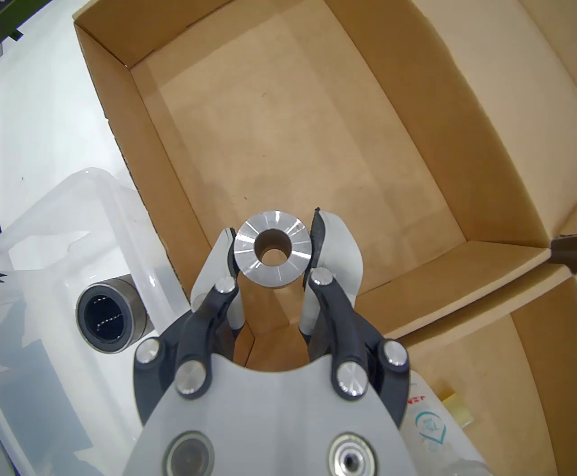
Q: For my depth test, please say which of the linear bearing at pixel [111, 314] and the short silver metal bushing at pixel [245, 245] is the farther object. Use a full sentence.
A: Depth comparison of the linear bearing at pixel [111, 314] and the short silver metal bushing at pixel [245, 245]: the farther is the linear bearing.
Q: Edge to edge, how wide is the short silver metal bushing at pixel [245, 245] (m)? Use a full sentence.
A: The real width of the short silver metal bushing at pixel [245, 245] is roughly 0.038m.
